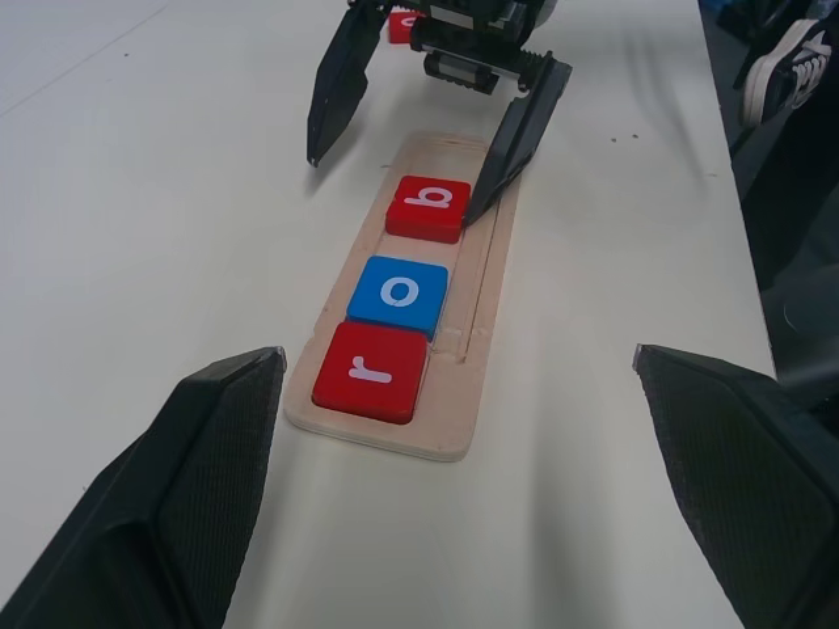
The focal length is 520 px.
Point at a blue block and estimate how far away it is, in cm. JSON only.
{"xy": [400, 294], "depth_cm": 18.3}
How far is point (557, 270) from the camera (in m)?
0.207
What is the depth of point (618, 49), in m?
0.338
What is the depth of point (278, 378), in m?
0.104
